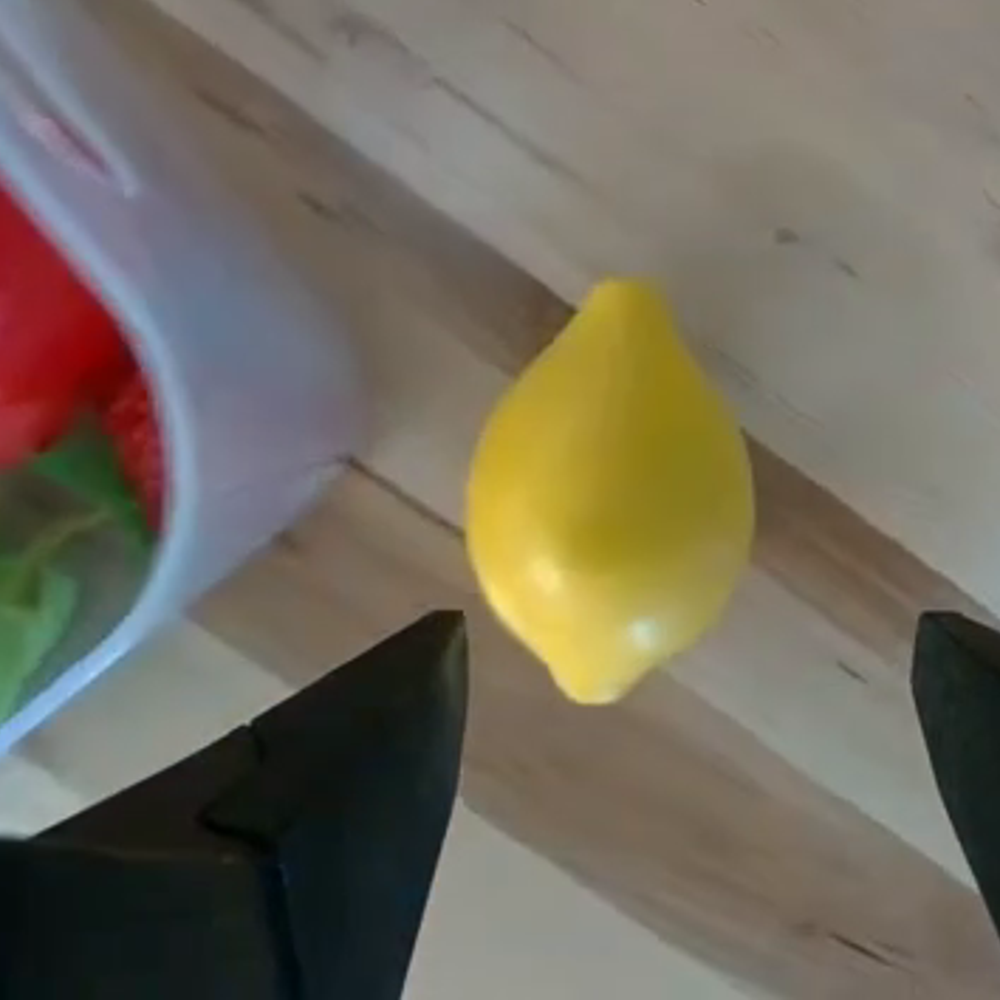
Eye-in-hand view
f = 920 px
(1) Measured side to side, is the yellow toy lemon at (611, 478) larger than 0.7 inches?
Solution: yes
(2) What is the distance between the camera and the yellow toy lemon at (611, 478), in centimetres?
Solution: about 12.3 centimetres
